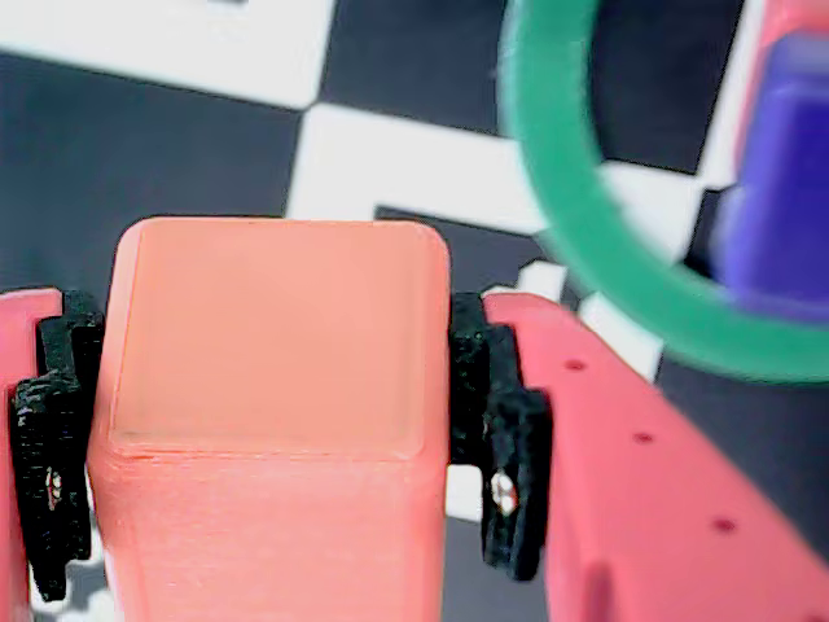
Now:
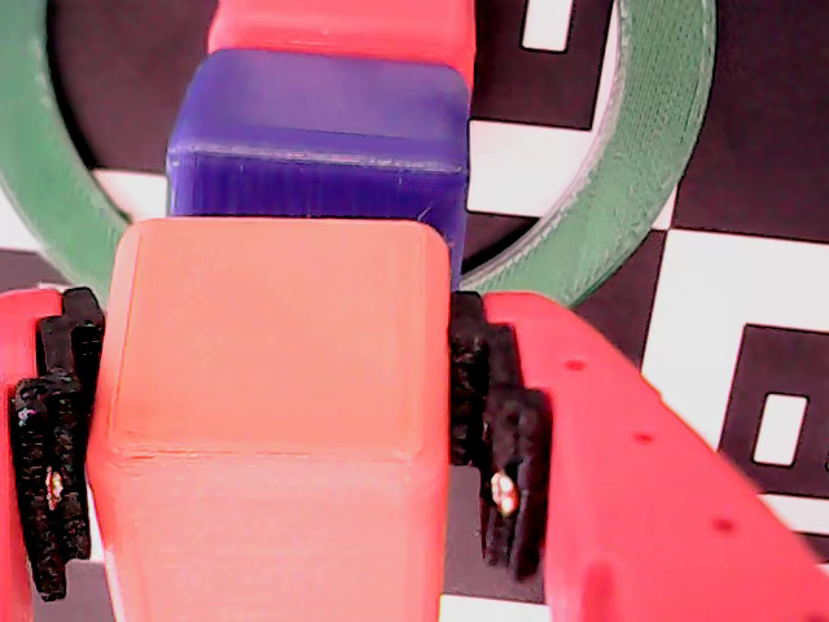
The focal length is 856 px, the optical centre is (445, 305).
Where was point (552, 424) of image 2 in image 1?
on the gripper
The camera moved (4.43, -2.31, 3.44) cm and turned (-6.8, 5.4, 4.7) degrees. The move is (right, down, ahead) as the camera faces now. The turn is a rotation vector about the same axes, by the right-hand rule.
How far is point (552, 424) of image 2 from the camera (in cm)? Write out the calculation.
In image 1: it moves with the camera, so can't triangulate
Estimated depth: about 10.0 cm
